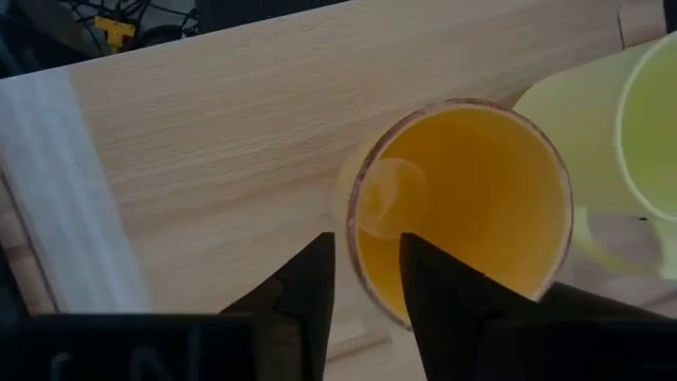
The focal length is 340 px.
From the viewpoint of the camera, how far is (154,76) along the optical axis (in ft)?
0.64

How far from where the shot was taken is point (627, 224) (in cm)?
24.3

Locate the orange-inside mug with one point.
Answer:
(464,201)

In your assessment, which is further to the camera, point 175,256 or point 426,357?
point 175,256

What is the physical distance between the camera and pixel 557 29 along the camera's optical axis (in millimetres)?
223

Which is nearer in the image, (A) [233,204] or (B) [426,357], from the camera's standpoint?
(B) [426,357]

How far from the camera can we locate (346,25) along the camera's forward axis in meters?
0.21

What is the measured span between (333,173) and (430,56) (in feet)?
0.31

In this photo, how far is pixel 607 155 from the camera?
5.68 inches

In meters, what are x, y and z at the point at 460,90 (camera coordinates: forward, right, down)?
(0.219, 0.077, -0.066)

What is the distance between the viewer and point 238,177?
0.20 meters

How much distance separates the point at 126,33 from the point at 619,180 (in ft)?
3.95

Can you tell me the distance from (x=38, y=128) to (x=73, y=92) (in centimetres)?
2.7

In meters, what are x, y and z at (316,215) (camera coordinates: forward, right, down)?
(0.211, -0.015, 0.013)

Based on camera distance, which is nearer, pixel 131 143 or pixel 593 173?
pixel 593 173

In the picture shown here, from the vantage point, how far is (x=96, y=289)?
0.20 metres

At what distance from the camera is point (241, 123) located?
0.20 m

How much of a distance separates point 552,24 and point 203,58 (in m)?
0.22
